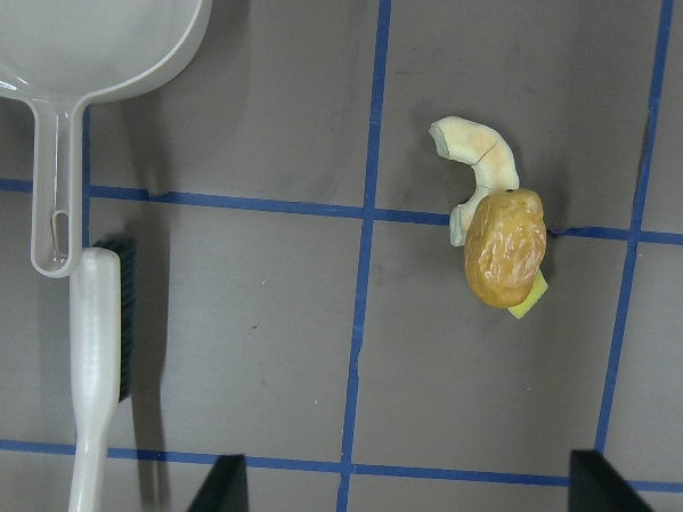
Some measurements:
Operator: Lining up with the brush handle at pixel (95, 278) — what's the left/right and up/down move for the gripper?
Options: 8.7 in to the left, 1.2 in up | 8.7 in to the left, 1.2 in down | 8.7 in to the right, 1.2 in down | 8.7 in to the right, 1.2 in up
Robot: 8.7 in to the left, 1.2 in up
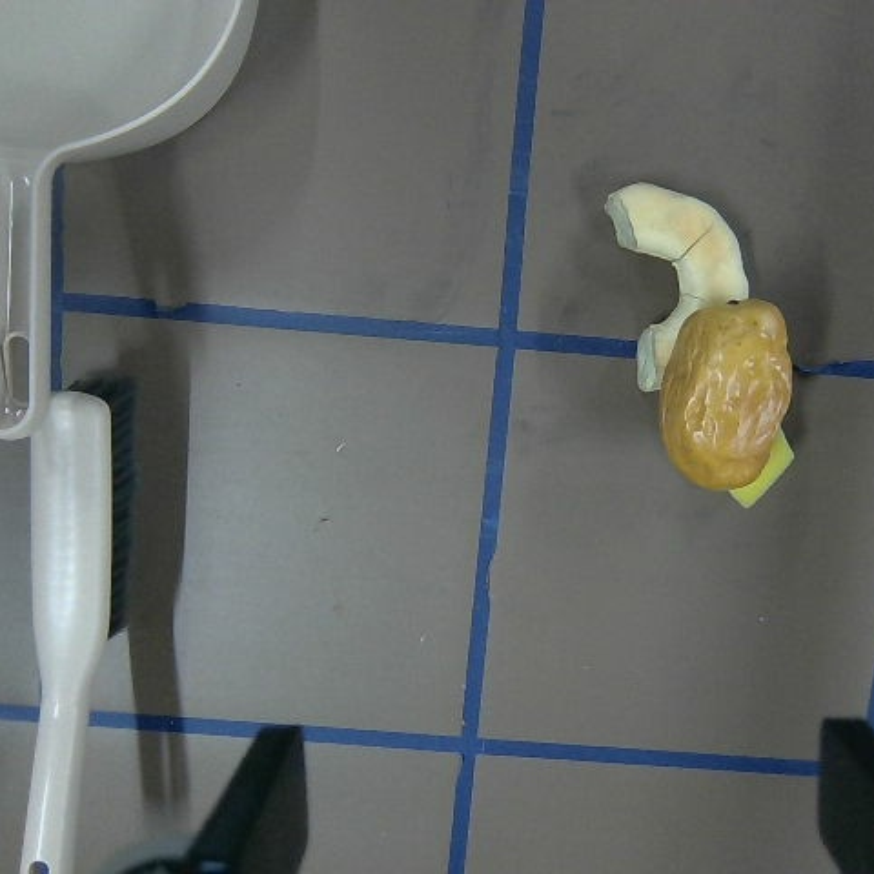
Operator: Lining up with the white dustpan — what's the left/right and up/down move for the gripper?
Options: 10.0 in to the left, 8.2 in down | 10.0 in to the left, 8.2 in up | 10.0 in to the right, 8.2 in up | 10.0 in to the right, 8.2 in down
Robot: 10.0 in to the left, 8.2 in up
